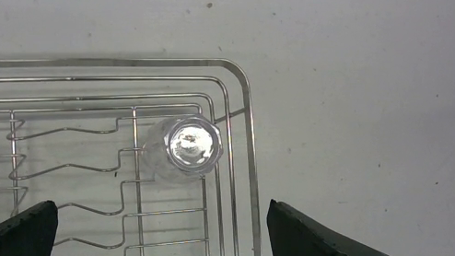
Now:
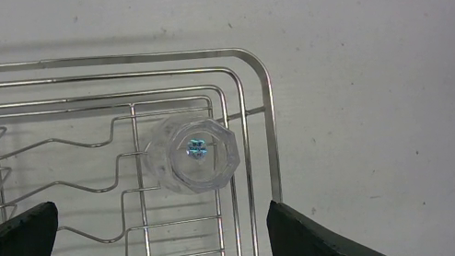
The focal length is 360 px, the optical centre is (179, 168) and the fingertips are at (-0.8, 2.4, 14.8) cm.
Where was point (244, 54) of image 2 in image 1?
[231, 65]
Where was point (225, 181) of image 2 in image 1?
[212, 167]
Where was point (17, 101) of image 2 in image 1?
[35, 96]
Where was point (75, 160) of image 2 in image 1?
[80, 155]
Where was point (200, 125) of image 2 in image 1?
[192, 120]
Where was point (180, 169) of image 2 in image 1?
[175, 156]
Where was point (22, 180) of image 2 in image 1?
[32, 170]
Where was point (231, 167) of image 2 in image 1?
[218, 156]
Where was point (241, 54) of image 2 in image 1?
[229, 65]
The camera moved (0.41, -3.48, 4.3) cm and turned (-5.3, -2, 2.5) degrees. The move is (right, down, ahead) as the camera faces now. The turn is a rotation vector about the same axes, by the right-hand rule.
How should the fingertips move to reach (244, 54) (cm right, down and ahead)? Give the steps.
Same point in image 1: (231, 65)
Lens distortion: small
With the camera's turn undone = (231, 65) rotated by (5.3, 2, -2.5) degrees = (240, 25)
Disparity in y = 25 - 54 = -29 px
Pixels from centre = 25 - 168 = -143 px
Depth = (focal length × move down - pixels from centre × move ahead) / disparity = (360 × (-3.48) - (-143) × 4.3) / (-29) = (-1252.8 - (-614.9)) / (-29) = -637.9 / (-29) = 22.0 cm
Right of the camera = (x - centre x) × depth / focal length = (244 - 179) × 22.0 / 360 = 4.0 cm
Down from the camera = (y - centre y) × depth / focal length = (54 - 168) × 22.0 / 360 = -7.0 cm
From the fingertips = (right, down, depth) - fingertips = (4.0, -7.0, 22.0) - (-0.8, 2.4, 14.8) = (4.8, -9.4, 7.2) cm
Would the fingertips close on that exact spot? no
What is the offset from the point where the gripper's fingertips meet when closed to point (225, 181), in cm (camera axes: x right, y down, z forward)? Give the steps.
Same point in image 1: (212, 167)
Lens distortion: small
With the camera's turn undone = (212, 167) rotated by (5.3, 2, -2.5) degrees = (224, 132)
Disparity in y = 132 - 181 = -49 px
Pixels from centre = 132 - 168 = -36 px
Depth = (focal length × move down - pixels from centre × move ahead) / disparity = (360 × (-3.48) - (-36) × 4.3) / (-49) = (-1252.8 - (-154.8)) / (-49) = -1098 / (-49) = 22.4 cm
Right of the camera = (x - centre x) × depth / focal length = (225 - 179) × 22.4 / 360 = 2.9 cm
Down from the camera = (y - centre y) × depth / focal length = (181 - 168) × 22.4 / 360 = 0.8 cm
From the fingertips = (right, down, depth) - fingertips = (2.9, 0.8, 22.4) - (-0.8, 2.4, 14.8) = (3.7, -1.6, 7.6) cm
Would the fingertips close on that exact spot? no
